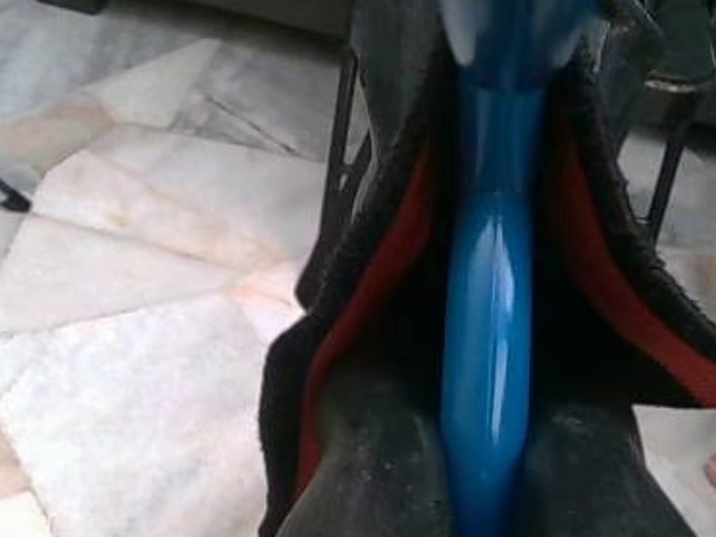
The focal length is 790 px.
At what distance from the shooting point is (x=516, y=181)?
0.08 meters

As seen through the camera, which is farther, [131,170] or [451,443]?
[131,170]

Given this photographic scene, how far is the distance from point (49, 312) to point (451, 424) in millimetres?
1042

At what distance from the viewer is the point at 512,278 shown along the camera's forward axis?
76 millimetres

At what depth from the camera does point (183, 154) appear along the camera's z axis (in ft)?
4.16

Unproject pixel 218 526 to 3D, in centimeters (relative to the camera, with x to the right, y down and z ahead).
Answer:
(-15.2, 28.3, 84.4)

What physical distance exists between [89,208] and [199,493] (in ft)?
1.63

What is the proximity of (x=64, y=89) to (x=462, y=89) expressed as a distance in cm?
140.4

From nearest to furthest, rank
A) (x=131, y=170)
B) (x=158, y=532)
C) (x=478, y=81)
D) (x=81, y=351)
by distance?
(x=478, y=81) → (x=158, y=532) → (x=81, y=351) → (x=131, y=170)

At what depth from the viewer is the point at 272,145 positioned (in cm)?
130.0

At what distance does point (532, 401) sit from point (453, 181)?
0.02 metres

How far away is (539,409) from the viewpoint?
78 mm

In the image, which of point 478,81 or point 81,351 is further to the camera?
point 81,351

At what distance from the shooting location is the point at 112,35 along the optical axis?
1.47 meters

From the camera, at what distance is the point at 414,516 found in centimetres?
6.2

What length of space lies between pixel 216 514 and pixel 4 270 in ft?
1.54

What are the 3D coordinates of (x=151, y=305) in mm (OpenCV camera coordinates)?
(-271, 50, 1052)

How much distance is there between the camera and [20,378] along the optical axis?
0.96 m

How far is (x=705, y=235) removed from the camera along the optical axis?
47.71 inches

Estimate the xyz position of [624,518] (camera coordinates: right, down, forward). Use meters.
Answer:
(0.022, 0.020, 0.061)

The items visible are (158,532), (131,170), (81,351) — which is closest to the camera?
(158,532)

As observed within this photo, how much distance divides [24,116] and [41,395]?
551 millimetres

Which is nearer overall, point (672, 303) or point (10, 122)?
point (672, 303)
